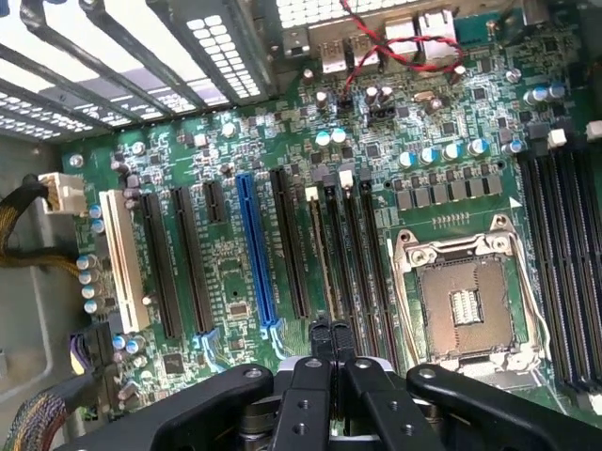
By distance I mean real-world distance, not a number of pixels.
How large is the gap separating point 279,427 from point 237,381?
2.6cm

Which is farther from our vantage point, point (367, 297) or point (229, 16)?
point (367, 297)

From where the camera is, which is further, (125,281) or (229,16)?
(125,281)

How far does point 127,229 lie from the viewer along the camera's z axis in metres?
0.225

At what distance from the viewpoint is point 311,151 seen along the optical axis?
8.79 inches

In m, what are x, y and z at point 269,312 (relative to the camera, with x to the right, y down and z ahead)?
(-0.018, 0.048, 0.217)

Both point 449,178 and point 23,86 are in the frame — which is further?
point 449,178

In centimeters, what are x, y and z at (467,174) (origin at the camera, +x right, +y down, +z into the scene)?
(9.7, -3.2, 21.5)

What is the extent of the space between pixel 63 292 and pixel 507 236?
0.873 feet

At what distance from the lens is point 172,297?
0.748 feet

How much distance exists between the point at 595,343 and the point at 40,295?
31.9cm

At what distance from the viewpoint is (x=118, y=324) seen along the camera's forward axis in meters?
0.232

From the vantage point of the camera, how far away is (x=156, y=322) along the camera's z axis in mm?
233

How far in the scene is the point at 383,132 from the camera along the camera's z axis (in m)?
0.220

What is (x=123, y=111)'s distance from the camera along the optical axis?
0.205 meters

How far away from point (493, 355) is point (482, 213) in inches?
3.32

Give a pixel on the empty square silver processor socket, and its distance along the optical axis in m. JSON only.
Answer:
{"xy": [461, 306], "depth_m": 0.218}

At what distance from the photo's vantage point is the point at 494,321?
0.216 metres
